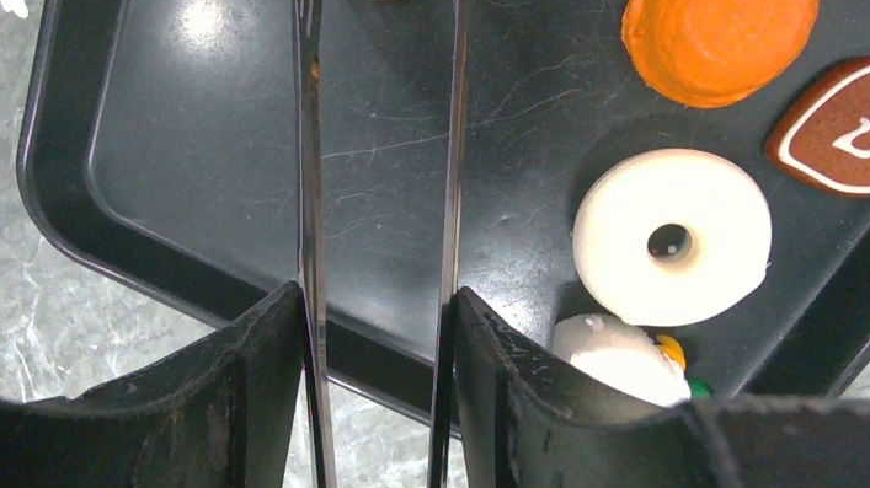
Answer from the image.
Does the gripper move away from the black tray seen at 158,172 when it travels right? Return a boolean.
true
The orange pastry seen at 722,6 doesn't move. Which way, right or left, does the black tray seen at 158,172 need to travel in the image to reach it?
right
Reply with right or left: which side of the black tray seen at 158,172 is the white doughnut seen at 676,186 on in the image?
right
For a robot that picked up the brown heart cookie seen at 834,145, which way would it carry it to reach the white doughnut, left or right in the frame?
left
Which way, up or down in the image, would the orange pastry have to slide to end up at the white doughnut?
down
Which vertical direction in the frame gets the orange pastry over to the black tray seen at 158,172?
down
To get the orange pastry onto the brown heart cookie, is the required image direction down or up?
down
